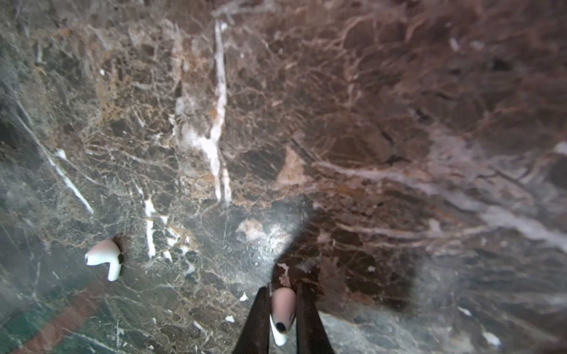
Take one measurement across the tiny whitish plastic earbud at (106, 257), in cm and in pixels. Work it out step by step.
Actual size: about 2.2 cm
Endpoints: (92, 247), (120, 268)
Size in pixels = sqrt((120 - 92)^2 + (268 - 247)^2) = 35 px
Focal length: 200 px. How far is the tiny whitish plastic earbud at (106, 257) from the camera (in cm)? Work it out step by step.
Depth = focal length * actual size / size in pixels = 200 * 2.2 / 35 = 12.6 cm
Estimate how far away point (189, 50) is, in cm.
8.5
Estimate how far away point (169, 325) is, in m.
0.142
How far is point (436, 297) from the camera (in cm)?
7.6
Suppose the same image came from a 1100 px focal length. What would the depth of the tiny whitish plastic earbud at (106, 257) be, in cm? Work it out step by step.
Depth = focal length * actual size / size in pixels = 1100 * 2.2 / 35 = 69.1 cm
